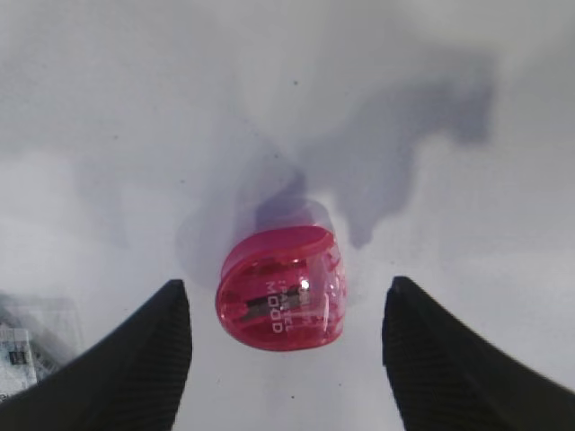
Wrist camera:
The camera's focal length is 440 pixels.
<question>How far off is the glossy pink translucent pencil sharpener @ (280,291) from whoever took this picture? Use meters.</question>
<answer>0.134 meters from the camera.</answer>
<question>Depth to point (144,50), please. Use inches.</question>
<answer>Roughly 5.0 inches.</answer>
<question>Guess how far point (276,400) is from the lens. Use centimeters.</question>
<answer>The camera is 16.9 centimeters from point (276,400).</answer>
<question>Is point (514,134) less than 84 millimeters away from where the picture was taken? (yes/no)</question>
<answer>no</answer>
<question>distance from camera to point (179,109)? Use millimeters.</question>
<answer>It's roughly 132 millimeters from the lens.</answer>
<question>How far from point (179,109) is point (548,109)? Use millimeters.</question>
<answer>The distance is about 112 millimeters.</answer>
